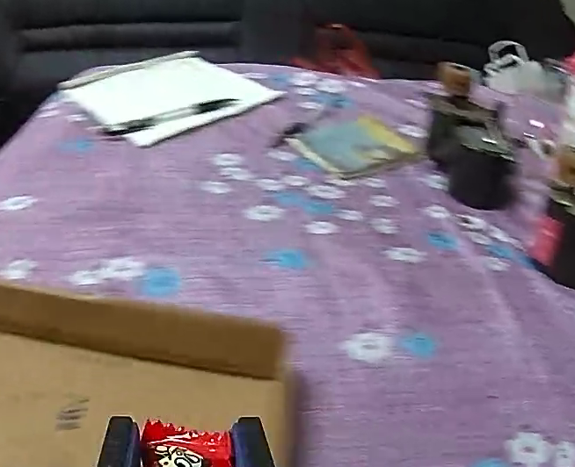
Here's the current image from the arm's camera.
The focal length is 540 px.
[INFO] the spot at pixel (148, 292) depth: 31.8 cm
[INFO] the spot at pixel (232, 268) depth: 34.6 cm
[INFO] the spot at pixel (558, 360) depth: 30.6 cm
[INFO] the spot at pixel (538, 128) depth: 59.3 cm
